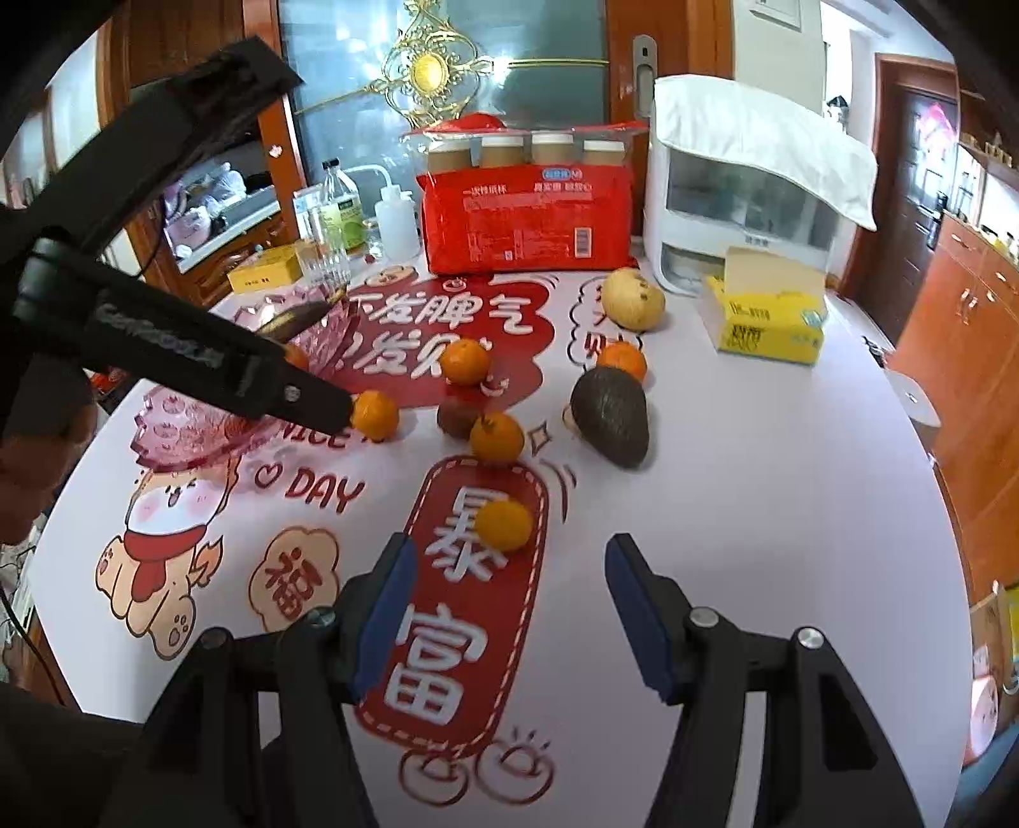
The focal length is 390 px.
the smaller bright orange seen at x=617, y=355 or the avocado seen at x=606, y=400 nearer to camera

The avocado.

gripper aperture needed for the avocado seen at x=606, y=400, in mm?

53 mm.

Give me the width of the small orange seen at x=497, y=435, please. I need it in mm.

38 mm.

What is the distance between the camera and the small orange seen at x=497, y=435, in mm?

269 mm.

